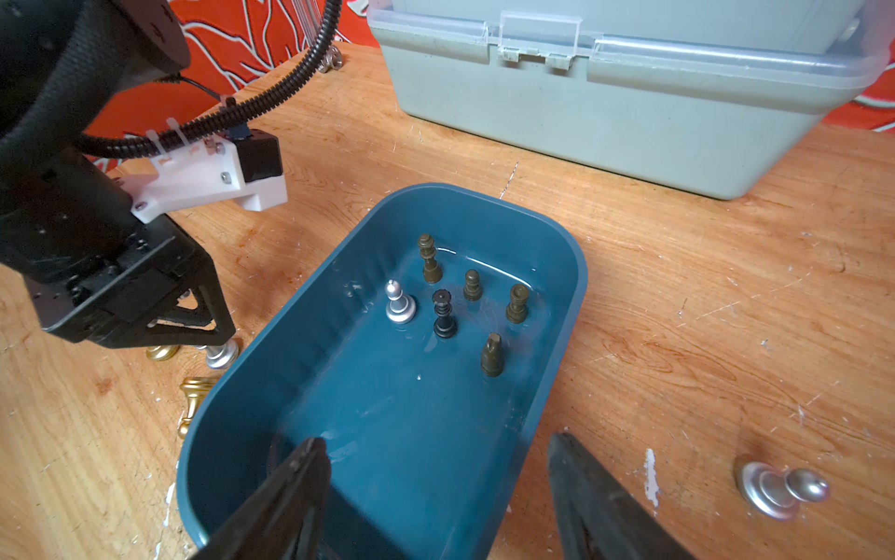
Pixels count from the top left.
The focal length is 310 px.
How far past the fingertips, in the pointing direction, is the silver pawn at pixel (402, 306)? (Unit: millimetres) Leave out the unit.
156
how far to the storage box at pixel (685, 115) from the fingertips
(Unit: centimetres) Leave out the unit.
30.3
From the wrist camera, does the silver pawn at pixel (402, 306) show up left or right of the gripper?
left
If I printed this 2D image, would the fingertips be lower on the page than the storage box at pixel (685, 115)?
yes
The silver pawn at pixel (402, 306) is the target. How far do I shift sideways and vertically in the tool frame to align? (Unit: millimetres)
left by 31 / down by 50
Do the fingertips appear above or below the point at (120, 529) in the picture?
above
